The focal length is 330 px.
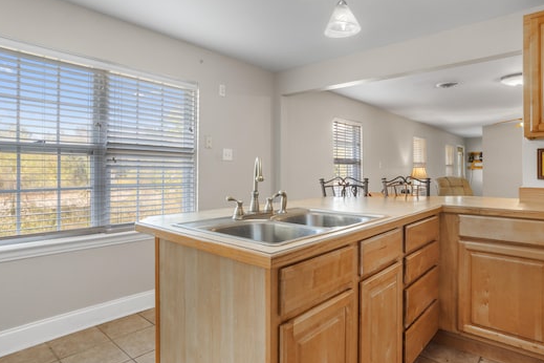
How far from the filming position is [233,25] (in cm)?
268

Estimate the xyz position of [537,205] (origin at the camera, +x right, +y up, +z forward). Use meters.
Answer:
(1.65, -0.15, 2.05)

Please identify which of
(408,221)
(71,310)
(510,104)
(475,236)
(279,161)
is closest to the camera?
(408,221)

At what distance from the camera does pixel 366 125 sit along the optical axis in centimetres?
571

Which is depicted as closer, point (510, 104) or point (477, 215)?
point (477, 215)

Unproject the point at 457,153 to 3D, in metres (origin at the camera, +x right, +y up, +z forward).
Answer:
(5.96, 0.90, 10.55)

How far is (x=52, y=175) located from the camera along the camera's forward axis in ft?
7.51

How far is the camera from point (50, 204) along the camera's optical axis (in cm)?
229

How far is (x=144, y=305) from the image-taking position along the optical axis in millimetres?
2718

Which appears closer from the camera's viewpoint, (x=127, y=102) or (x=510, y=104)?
(x=127, y=102)

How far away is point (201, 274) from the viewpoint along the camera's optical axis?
1.13 m

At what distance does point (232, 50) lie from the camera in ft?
10.6

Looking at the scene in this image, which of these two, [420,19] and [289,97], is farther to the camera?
[289,97]

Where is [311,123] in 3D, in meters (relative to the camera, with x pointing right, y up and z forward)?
(0.55, 0.81, 4.54)

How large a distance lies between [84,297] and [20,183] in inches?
36.0

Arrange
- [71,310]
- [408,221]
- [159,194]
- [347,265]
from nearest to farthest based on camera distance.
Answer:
[347,265] < [408,221] < [71,310] < [159,194]

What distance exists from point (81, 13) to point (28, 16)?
35 cm

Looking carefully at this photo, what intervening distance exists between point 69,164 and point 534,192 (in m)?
3.39

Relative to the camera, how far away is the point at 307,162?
4.49m

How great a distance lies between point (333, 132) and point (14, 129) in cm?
394

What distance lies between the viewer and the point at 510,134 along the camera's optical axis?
25.6 feet

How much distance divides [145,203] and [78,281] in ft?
2.52

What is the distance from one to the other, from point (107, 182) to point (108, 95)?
2.21 ft
